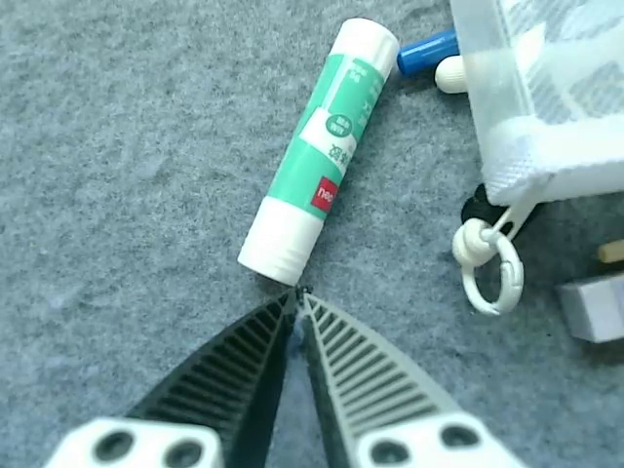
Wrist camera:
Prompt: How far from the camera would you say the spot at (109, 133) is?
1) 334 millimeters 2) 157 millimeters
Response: 2)

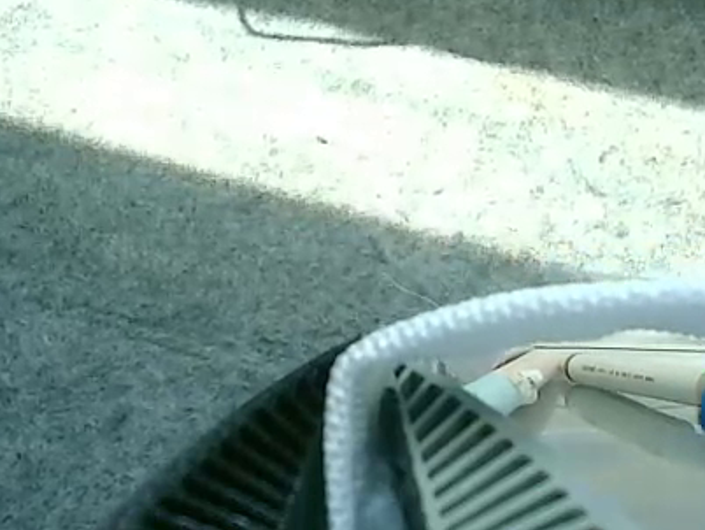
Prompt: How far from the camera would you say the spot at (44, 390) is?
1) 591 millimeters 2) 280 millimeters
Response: 2)

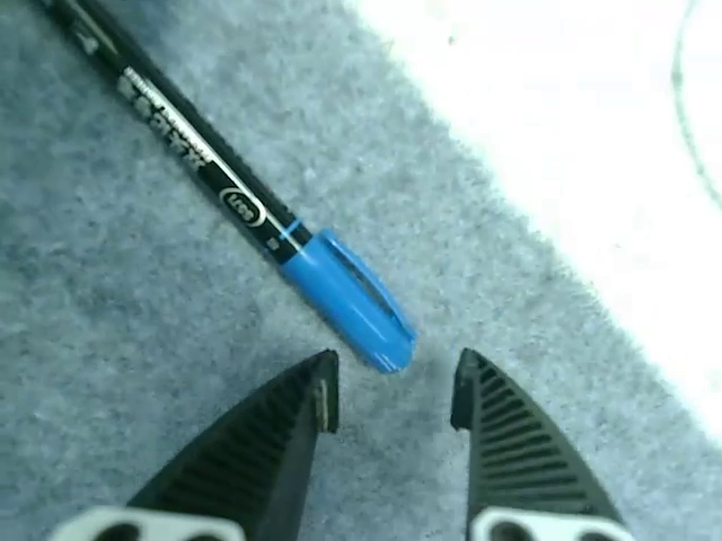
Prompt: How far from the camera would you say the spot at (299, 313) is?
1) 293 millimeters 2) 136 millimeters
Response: 2)

